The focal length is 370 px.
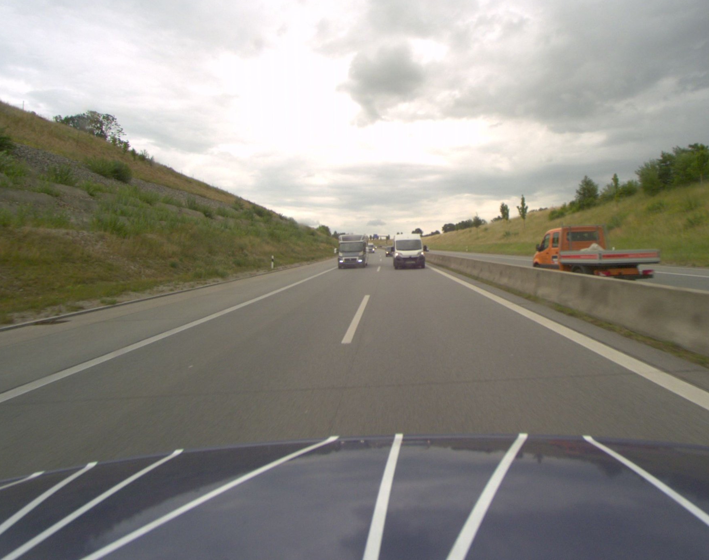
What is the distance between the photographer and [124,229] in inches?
847

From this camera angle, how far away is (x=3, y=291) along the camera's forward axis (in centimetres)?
1212

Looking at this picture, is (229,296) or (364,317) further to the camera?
(229,296)

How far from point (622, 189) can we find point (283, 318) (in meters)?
57.8

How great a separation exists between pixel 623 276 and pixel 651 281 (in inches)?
37.3

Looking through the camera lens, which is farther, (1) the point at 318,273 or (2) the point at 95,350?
(1) the point at 318,273

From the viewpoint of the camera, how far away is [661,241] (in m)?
9.72

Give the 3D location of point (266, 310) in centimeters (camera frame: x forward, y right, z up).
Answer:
(1087, -237, -81)

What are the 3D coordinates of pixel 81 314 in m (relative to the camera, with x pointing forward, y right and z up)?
(11.43, -7.46, -0.90)

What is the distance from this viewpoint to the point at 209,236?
29.9 metres

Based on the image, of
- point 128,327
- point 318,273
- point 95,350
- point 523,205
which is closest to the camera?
point 95,350

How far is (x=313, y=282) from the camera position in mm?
18701

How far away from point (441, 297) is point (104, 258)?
49.3ft

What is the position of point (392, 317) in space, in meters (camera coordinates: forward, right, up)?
(8.68, 0.97, -0.86)

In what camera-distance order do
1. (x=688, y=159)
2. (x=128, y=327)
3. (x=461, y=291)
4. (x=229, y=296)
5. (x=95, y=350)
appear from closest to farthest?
(x=95, y=350), (x=128, y=327), (x=461, y=291), (x=229, y=296), (x=688, y=159)

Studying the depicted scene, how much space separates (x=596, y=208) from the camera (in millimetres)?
50144

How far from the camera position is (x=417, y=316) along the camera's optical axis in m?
8.57

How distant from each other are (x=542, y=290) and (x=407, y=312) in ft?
12.2

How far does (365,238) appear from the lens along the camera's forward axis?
29.7m

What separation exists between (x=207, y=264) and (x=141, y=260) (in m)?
3.98

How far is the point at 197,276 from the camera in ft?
66.1

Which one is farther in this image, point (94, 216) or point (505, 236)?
point (505, 236)

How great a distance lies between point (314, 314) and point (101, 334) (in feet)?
14.8
